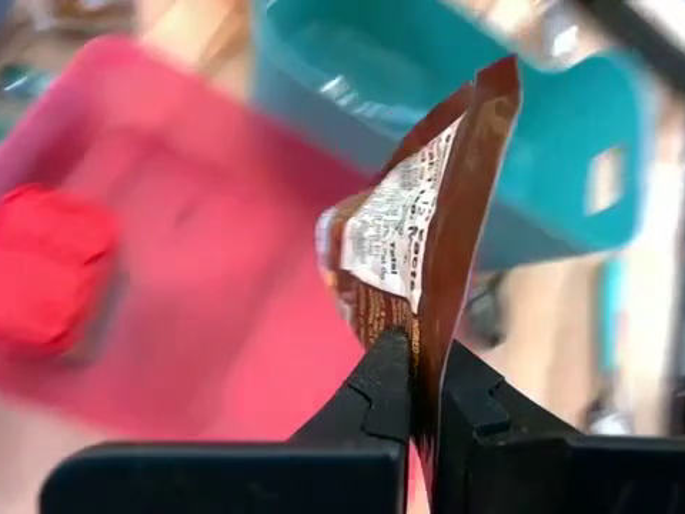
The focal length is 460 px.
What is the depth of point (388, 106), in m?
0.39
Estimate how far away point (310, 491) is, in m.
0.04
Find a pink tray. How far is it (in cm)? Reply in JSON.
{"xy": [226, 354], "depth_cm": 28.8}
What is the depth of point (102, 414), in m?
0.25
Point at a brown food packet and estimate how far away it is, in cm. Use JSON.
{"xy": [397, 234], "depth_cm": 11.3}
